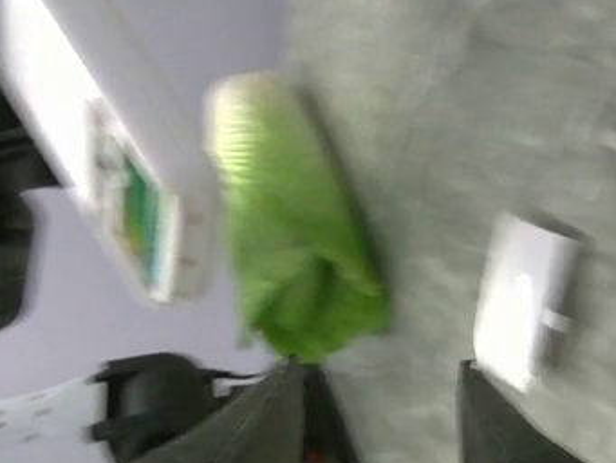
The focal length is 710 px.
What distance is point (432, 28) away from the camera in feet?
1.044

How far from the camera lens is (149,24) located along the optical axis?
687 mm

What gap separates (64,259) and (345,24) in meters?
0.437

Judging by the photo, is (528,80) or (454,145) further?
(454,145)

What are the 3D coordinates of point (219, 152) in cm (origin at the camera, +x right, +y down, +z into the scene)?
(-5.8, -5.2, 49.7)

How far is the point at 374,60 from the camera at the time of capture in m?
0.402

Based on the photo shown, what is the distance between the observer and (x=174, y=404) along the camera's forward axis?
1.590 feet

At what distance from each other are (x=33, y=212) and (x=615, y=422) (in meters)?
0.315

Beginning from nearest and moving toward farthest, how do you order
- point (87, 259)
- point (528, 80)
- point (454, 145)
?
point (528, 80)
point (454, 145)
point (87, 259)

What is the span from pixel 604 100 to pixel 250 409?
0.443ft

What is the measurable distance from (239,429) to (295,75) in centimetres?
53.9

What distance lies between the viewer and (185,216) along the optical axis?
0.153m

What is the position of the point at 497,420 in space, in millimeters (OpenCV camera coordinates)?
(29, 29, 106)

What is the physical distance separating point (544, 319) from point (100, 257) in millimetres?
622

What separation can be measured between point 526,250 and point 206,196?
122 mm

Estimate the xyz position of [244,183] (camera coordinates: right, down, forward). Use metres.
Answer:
(-0.037, -0.028, 0.437)

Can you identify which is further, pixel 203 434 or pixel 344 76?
pixel 344 76

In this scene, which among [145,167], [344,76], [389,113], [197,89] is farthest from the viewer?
[197,89]

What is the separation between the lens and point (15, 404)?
0.494 metres

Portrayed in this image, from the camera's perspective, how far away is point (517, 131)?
0.241m

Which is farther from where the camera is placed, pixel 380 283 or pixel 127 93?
pixel 380 283

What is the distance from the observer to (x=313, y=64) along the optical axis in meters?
0.557

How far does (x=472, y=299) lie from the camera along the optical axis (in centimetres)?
27.5
